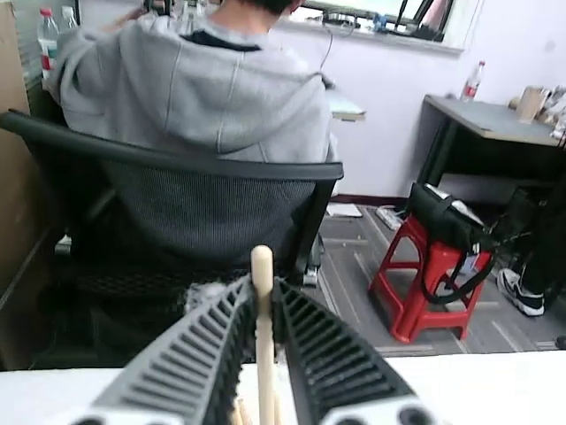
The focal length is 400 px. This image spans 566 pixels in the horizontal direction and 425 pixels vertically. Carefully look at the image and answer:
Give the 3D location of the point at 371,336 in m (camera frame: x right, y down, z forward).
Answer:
(0.366, 0.481, 1.503)

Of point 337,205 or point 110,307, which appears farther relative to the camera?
point 337,205

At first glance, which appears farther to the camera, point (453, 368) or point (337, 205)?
point (337, 205)

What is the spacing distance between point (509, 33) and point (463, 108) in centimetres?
46.3

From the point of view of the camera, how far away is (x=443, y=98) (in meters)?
2.077

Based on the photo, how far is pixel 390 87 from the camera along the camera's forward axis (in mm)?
2097

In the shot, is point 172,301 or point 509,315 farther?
point 509,315

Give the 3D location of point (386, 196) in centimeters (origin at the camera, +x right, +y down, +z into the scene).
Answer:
(68.8, -7.0, 246.7)

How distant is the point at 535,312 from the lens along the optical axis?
1.724m

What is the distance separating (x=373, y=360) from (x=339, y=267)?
1742mm

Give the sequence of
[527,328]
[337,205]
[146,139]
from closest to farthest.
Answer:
1. [146,139]
2. [527,328]
3. [337,205]

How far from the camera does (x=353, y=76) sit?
2.049 m

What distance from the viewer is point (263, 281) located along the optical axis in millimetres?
123

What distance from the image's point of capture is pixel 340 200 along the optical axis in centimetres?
238.8

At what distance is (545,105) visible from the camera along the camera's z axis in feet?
6.457

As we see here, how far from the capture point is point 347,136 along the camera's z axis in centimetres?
223.7

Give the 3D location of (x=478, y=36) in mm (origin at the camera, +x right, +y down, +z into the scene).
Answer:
(1012, -842, 1992)

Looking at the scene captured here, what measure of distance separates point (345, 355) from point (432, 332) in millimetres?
1654

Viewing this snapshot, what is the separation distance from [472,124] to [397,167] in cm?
60.7

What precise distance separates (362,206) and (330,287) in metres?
0.701

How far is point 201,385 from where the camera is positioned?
0.084 m

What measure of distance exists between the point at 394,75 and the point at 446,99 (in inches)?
11.32

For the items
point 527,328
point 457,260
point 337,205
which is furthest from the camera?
point 337,205
